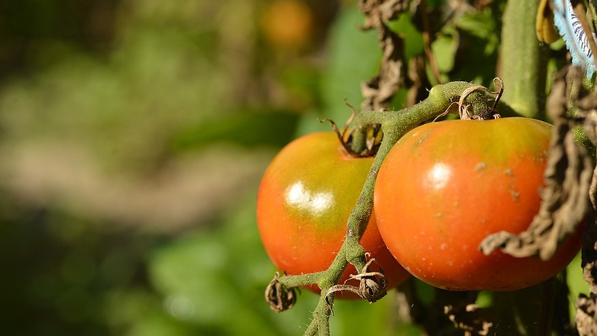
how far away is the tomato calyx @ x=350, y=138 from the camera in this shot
42.3 centimetres.
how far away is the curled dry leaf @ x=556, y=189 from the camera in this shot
31.7 centimetres.
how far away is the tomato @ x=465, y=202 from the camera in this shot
33.1 centimetres.
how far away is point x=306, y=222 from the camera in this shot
39.0 centimetres.
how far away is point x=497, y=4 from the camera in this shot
46.8 centimetres.
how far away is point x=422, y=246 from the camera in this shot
34.3 centimetres.
